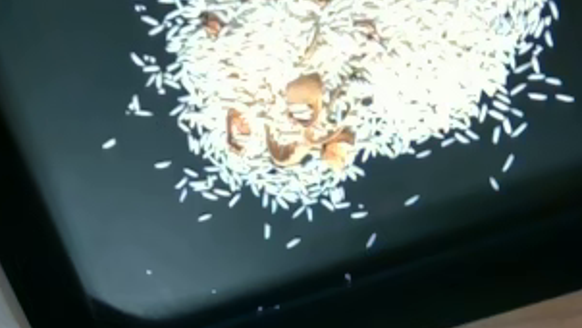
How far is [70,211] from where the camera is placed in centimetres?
24.7

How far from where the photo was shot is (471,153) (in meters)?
0.258

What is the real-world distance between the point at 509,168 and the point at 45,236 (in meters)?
0.188

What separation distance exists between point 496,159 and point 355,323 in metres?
0.085

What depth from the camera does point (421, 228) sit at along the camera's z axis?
0.863ft

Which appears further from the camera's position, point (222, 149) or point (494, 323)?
point (494, 323)

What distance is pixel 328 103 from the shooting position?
0.242 m

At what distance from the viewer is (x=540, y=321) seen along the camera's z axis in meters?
0.281

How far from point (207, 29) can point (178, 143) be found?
0.044 metres

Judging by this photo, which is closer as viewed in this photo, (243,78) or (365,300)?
(243,78)

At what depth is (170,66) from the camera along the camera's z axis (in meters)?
0.238

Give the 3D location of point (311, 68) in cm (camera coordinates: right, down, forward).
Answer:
(0.7, -3.5, 23.8)

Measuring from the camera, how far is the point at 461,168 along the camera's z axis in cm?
25.9

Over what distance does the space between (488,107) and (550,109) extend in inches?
0.95

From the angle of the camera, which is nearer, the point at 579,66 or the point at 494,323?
the point at 579,66

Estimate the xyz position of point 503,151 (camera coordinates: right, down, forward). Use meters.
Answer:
(0.082, -0.004, 0.259)

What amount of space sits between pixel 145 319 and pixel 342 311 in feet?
0.274

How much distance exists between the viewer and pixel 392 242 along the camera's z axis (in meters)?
0.263

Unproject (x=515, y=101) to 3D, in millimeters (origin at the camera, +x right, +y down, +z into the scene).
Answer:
(84, -23, 254)

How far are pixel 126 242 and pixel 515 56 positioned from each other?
0.167 m

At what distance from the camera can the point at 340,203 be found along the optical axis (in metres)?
0.256
